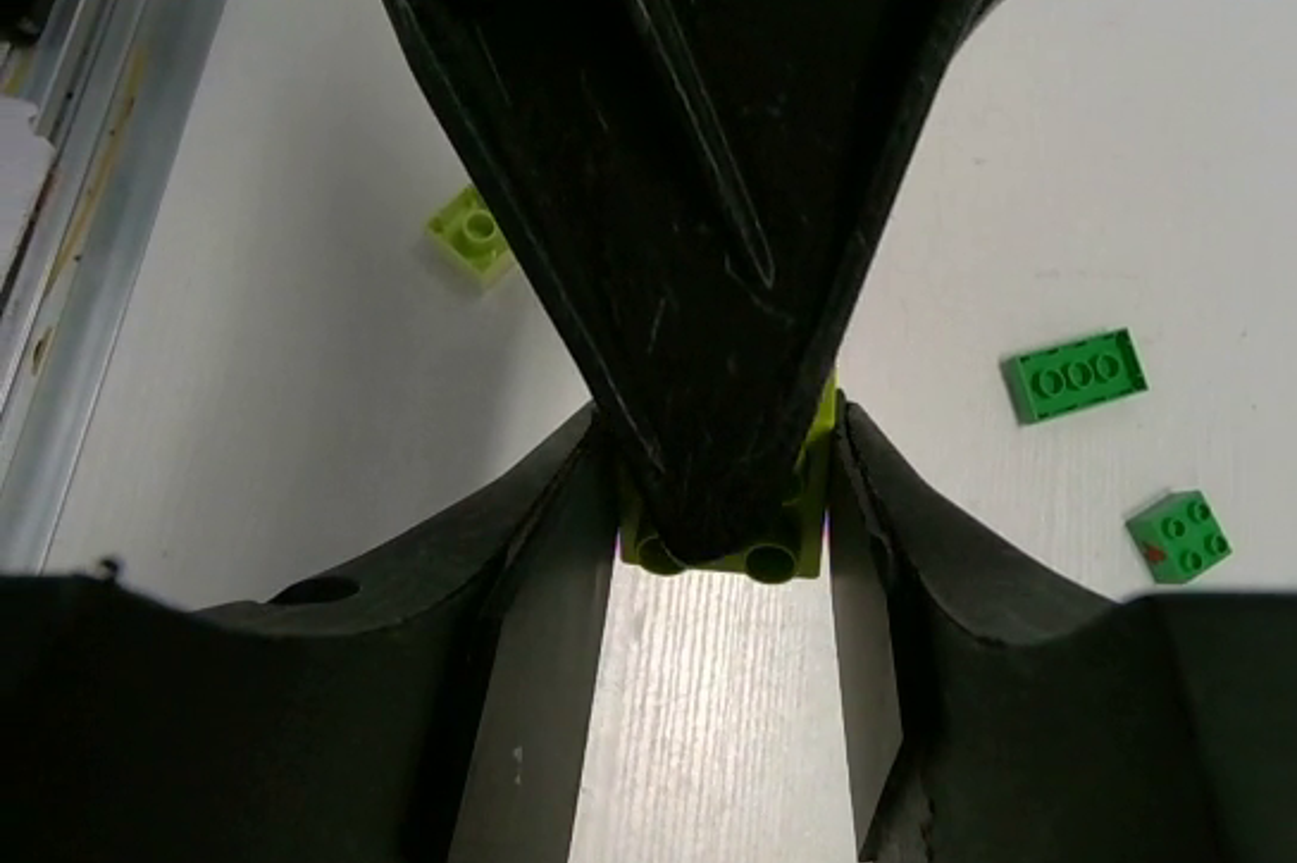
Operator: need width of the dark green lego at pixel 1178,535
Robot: 36 mm
